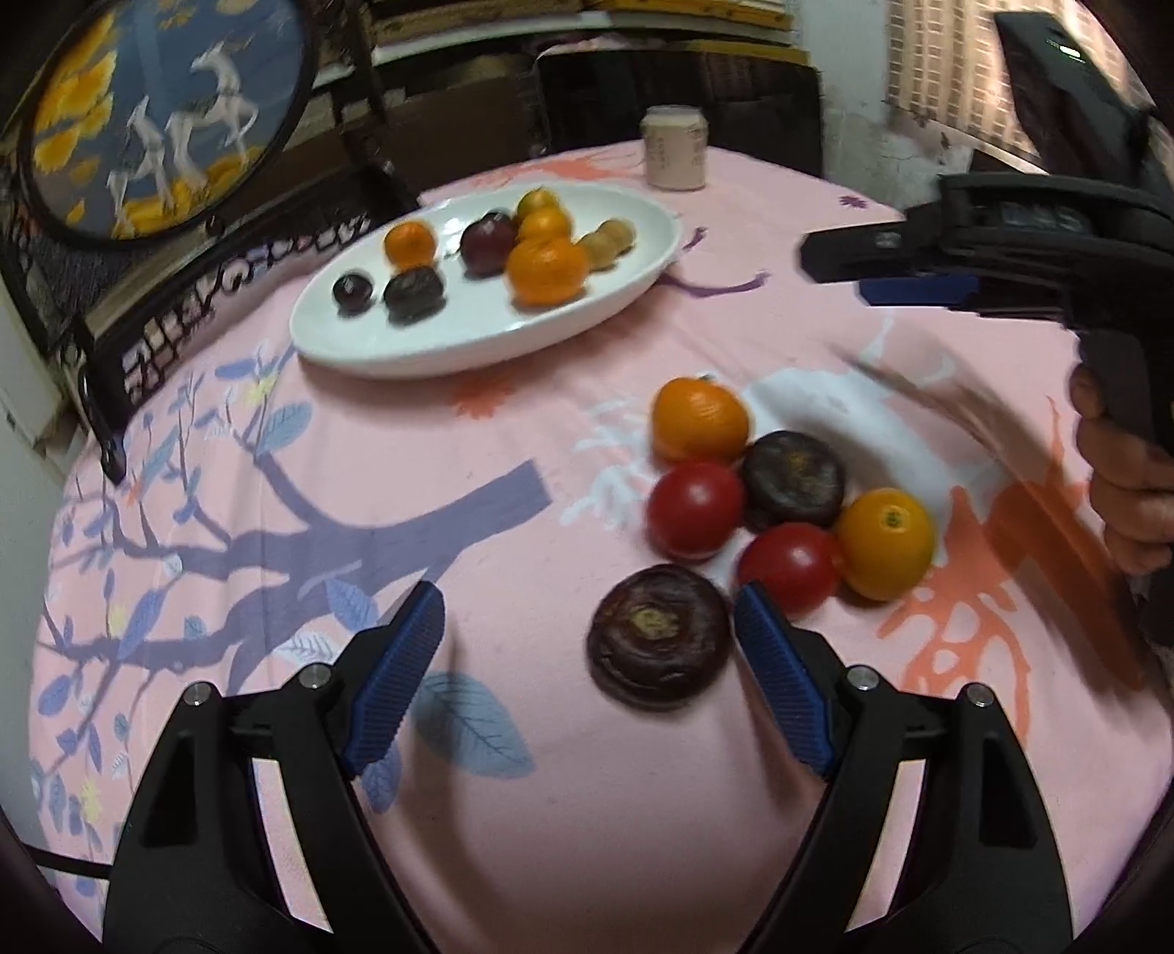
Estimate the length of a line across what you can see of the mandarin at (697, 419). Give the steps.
Actual size ≈ 3.5 cm
Edge pixels: (649, 422), (749, 417)
Apparent size = √((749 - 649)² + (422 - 417)²) = 100 px
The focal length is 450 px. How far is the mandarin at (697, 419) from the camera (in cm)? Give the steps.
Distance = focal length × actual size / apparent size = 450 × 3.5 / 100 = 15.8 cm
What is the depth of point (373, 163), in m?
0.337
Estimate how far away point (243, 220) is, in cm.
27.4
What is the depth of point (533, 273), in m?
0.217
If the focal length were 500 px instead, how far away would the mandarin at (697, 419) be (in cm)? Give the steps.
Distance = focal length × actual size / apparent size = 500 × 3.5 / 100 = 17.5 cm
